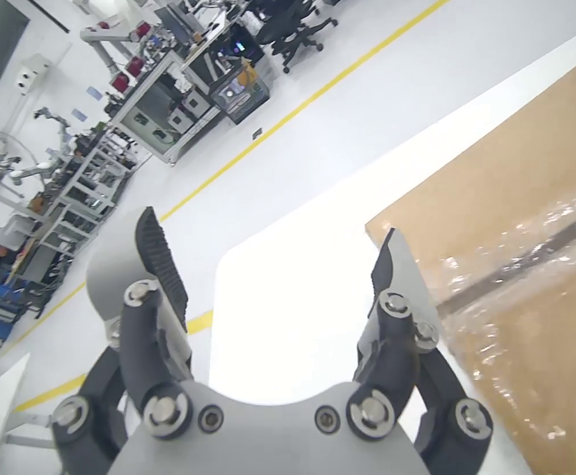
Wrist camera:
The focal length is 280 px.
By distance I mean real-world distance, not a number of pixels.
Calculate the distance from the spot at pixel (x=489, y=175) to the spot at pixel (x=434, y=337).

Around 0.7 ft.

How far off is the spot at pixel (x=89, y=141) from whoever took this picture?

It's 14.3 ft away.

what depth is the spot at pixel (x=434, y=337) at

Depth: 0.3 ft.

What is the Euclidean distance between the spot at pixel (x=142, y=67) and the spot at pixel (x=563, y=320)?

About 14.1 ft.

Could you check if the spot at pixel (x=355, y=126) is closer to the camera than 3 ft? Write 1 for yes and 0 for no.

0

